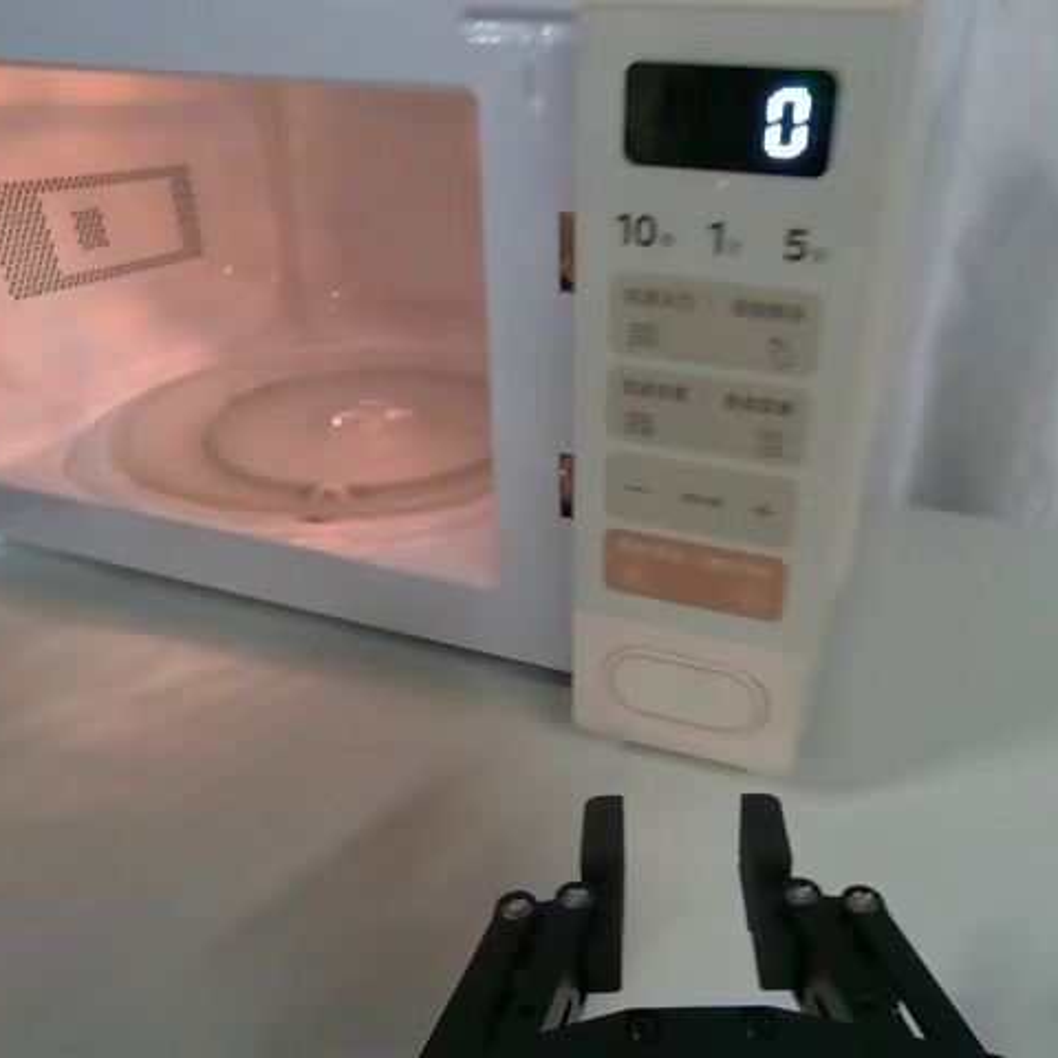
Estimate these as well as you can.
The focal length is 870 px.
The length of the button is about 5.6 cm.
